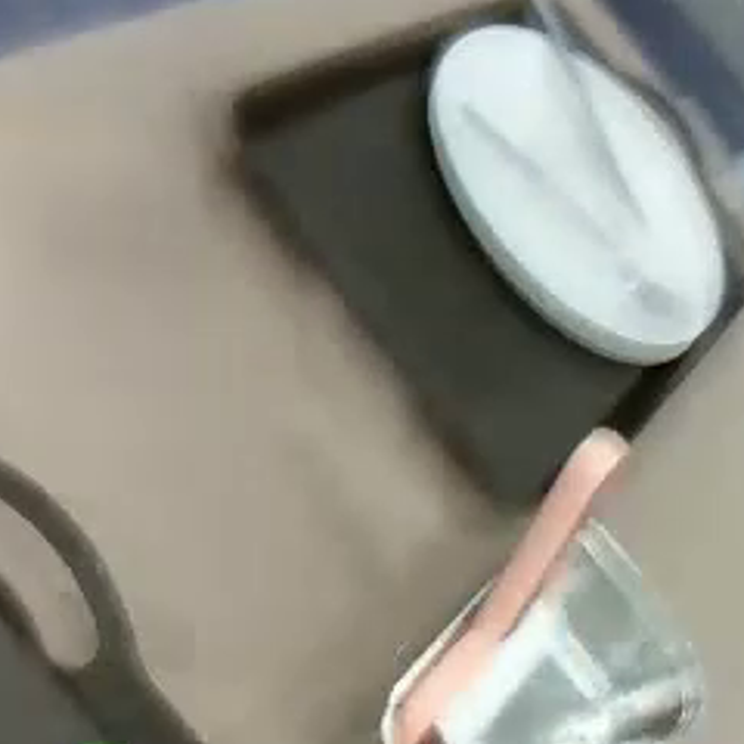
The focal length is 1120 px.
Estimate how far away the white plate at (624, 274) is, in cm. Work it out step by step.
Physical size ≈ 26.4 cm
Edges: (443, 57), (708, 322)
Size in pixels = √((708 − 443)² + (322 − 57)²) = 375 px
Distance from the camera = focal length × physical size ÷ size in pixels = 1120 × 26.4 ÷ 375 = 78.8 cm
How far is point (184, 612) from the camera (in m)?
0.459
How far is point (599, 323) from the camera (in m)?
0.697
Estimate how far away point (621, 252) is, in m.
0.772
